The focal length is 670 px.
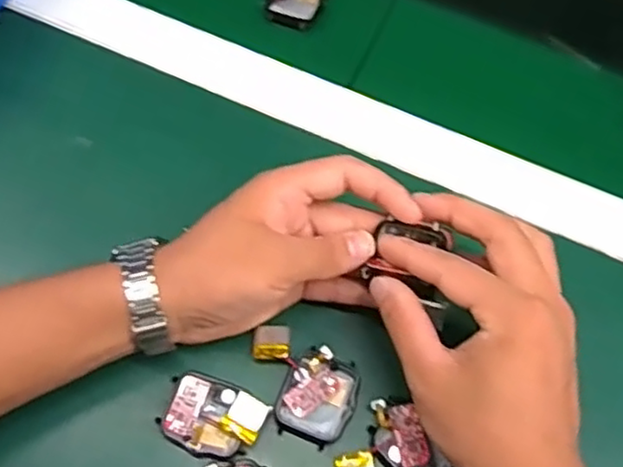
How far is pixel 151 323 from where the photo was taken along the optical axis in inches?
12.32

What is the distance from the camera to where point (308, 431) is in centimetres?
34.5

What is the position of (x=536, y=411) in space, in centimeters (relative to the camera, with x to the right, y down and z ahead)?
(9.3, 7.5, 27.9)

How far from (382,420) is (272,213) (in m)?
0.122

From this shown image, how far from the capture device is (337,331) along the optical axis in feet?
1.222

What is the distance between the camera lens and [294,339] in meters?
0.366

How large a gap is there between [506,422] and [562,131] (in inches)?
14.63

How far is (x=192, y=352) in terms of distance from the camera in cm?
36.1

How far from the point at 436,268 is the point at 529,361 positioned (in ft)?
0.191

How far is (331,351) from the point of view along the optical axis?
35.8 centimetres

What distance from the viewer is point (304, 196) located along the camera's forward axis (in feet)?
1.095

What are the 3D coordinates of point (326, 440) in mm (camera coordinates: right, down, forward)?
(7, 109, 344)

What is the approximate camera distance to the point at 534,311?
0.287 m

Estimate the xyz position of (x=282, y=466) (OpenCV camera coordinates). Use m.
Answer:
(-0.016, 0.122, 0.342)

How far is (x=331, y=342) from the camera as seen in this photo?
0.370 metres

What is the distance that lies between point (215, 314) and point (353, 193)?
3.57 inches
